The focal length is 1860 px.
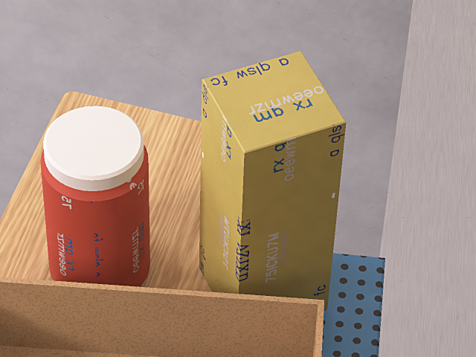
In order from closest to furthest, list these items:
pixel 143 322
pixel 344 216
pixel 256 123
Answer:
pixel 256 123 → pixel 143 322 → pixel 344 216

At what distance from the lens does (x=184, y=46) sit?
1.67m

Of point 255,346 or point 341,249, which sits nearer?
point 255,346

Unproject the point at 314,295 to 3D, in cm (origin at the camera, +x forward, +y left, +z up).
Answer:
(129.9, -5.4, -8.2)

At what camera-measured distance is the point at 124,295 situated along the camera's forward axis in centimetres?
123.4

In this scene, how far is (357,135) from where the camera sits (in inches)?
68.24

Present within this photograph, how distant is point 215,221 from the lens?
4.140 ft

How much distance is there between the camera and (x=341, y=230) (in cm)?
183.9

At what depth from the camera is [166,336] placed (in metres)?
1.27

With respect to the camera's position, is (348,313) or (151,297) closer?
(151,297)

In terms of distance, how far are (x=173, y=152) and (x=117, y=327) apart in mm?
196

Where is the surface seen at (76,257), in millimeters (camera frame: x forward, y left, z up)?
(1274, 111, -54)

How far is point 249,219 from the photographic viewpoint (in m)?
1.20

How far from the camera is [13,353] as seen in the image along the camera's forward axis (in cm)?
128.3

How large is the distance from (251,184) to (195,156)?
9.35 inches

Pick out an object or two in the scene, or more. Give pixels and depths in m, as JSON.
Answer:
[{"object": "box", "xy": [269, 180], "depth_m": 1.182}]

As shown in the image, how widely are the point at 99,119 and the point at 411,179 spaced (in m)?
1.44

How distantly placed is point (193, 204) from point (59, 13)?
1.133 feet
